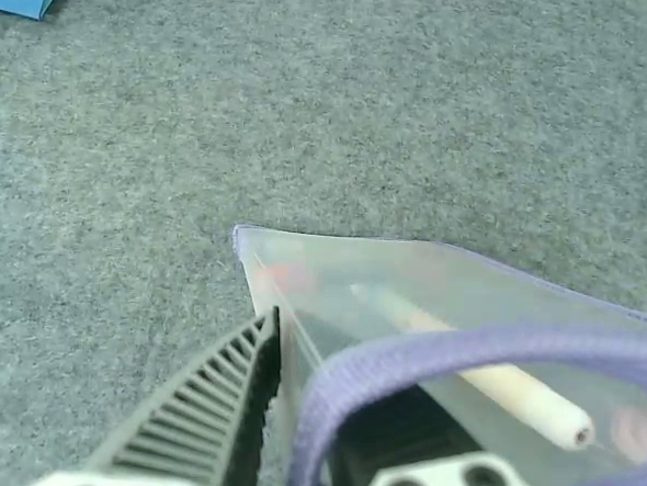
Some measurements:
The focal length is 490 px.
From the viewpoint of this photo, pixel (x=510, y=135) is 13.6 inches away.
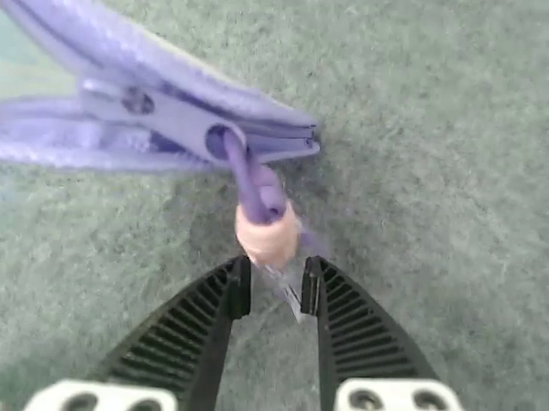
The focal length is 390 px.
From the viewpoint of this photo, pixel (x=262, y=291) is 9.0 inches away.
